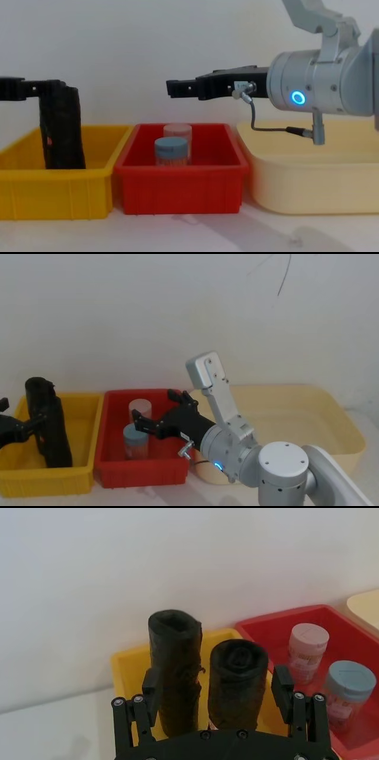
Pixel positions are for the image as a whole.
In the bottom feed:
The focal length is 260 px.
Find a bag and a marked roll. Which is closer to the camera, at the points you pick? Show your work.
Bag: pixel (236, 688), depth ≈ 18.3 cm
Marked roll: pixel (174, 675), depth ≈ 24.7 cm
Comparison: 18.3 < 24.7
Closer to the camera: bag
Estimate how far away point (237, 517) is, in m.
0.31
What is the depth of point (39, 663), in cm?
32.3
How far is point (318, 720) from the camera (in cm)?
14.1
